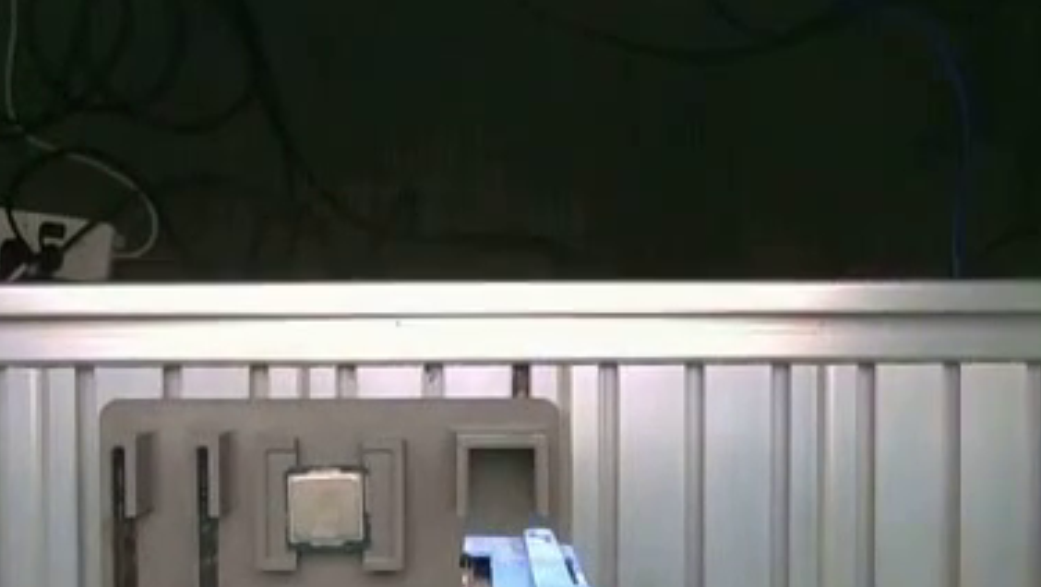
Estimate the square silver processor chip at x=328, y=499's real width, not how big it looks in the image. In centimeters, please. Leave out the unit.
3.3
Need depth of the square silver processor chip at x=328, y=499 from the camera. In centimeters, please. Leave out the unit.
48.2
